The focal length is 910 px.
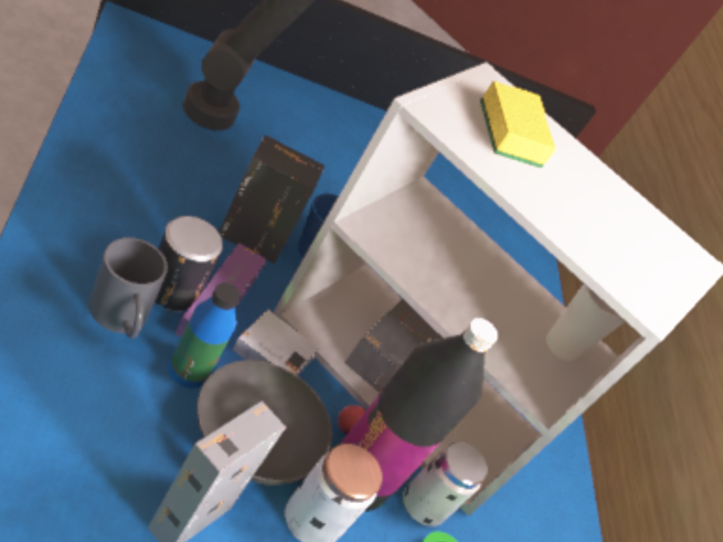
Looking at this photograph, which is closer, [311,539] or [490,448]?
[311,539]

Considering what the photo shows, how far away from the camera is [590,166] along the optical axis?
1.09 meters

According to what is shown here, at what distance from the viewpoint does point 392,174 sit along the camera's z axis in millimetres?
1156

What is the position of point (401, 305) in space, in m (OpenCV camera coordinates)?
(0.056, 0.049, 1.267)

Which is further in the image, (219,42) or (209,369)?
(219,42)

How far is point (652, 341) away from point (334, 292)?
1.685 feet

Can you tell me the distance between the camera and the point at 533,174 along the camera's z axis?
1.02 metres

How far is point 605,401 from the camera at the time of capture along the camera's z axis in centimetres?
149.5

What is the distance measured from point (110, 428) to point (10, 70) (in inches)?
70.39

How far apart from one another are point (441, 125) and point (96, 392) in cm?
50.1

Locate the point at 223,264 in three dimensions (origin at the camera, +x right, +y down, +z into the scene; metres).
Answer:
(-0.187, -0.009, 1.221)

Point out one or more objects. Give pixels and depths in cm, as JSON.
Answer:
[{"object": "jar", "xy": [445, 484], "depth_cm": 106.2}, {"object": "can", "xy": [187, 260], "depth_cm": 110.7}, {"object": "box", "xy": [215, 475], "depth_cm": 84.3}, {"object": "mug", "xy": [121, 296], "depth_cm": 107.0}]

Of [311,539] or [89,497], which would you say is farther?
[311,539]

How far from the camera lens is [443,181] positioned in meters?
1.64

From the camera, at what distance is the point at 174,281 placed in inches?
44.62

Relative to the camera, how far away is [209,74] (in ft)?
4.58

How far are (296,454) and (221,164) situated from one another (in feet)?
1.71

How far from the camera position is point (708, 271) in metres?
1.04
